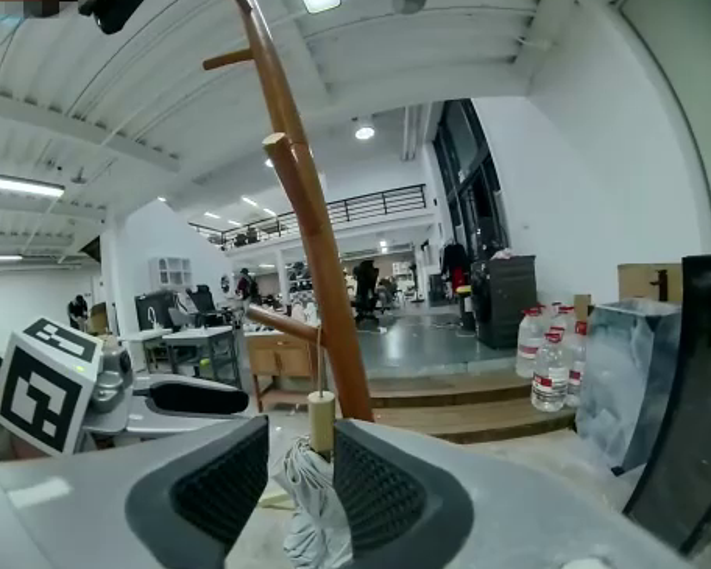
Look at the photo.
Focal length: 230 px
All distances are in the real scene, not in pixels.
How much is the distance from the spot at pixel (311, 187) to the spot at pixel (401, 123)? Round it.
666 cm
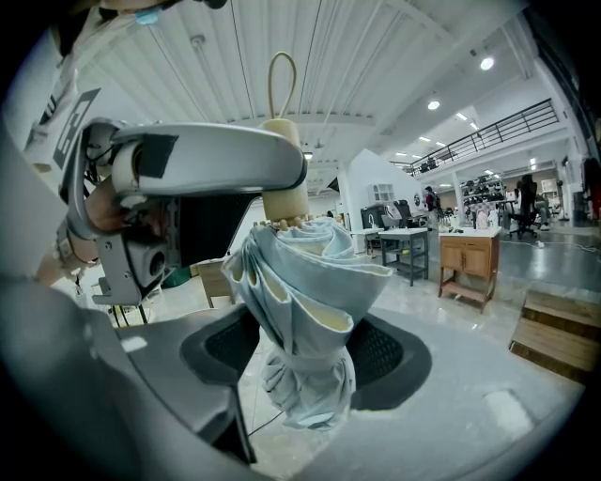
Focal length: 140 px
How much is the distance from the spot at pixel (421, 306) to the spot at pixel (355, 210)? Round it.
275 cm
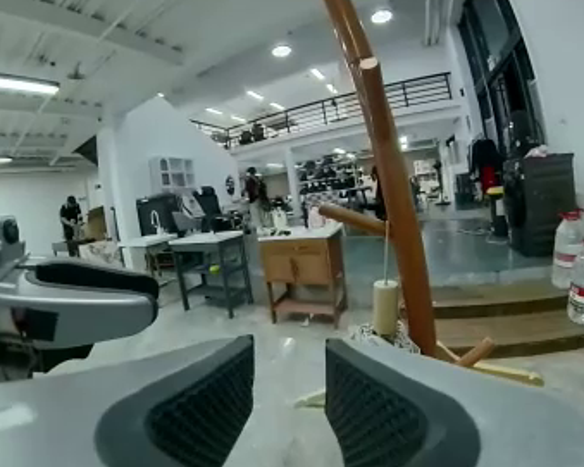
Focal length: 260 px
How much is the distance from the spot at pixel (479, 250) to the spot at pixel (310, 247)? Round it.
177 cm
